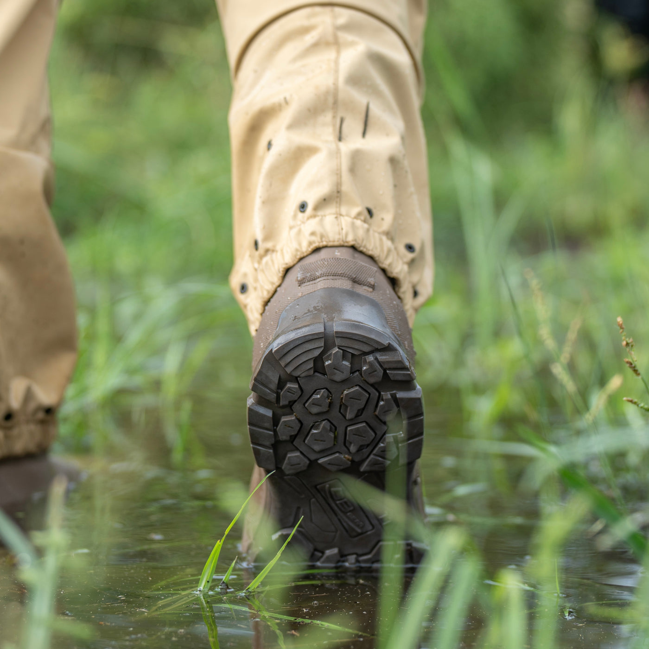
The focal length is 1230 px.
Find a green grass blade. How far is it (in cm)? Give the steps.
Position in the image: (219, 545)
Opposite edges: (197, 590), (271, 471)
Size in the image = √((271 − 197)² + (590 − 471)²) = 140 px
Actual size ≈ 7.3 cm
Distance from the camera = focal length × actual size ÷ size in the image = 1230 × 7.3 ÷ 140 = 64.1 cm
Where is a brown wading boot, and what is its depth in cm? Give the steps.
Position in the image: (333, 408)
Opposite edges: (325, 564), (340, 247)
Size in the image = √((340 − 325)² + (564 − 247)²) = 317 px
Actual size ≈ 17.2 cm
Distance from the camera = focal length × actual size ÷ size in the image = 1230 × 17.2 ÷ 317 = 66.7 cm
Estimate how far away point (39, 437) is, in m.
0.837
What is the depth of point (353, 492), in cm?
68.6
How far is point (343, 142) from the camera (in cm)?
74.5
